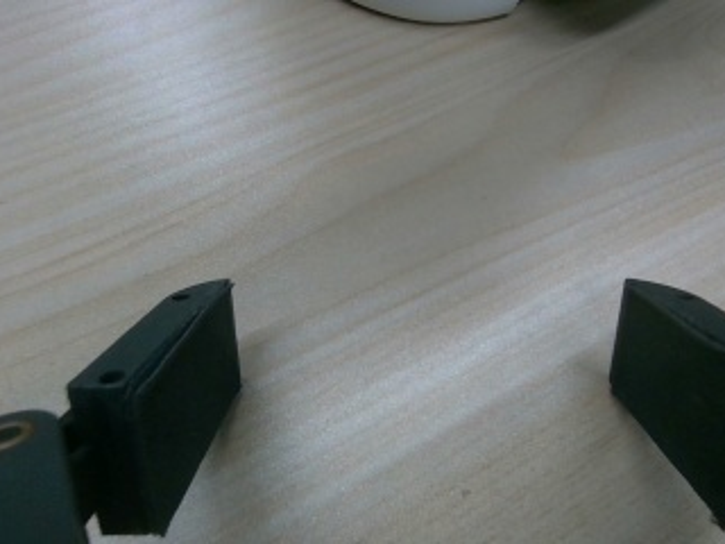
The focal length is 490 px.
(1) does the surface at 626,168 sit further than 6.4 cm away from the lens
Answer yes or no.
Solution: Yes
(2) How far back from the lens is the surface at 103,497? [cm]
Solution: 6.8 cm
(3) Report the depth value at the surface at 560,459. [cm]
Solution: 10.9 cm
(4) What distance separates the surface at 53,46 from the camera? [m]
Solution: 0.173 m
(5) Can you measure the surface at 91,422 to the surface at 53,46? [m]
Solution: 0.163 m
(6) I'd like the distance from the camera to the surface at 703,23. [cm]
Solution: 18.0 cm
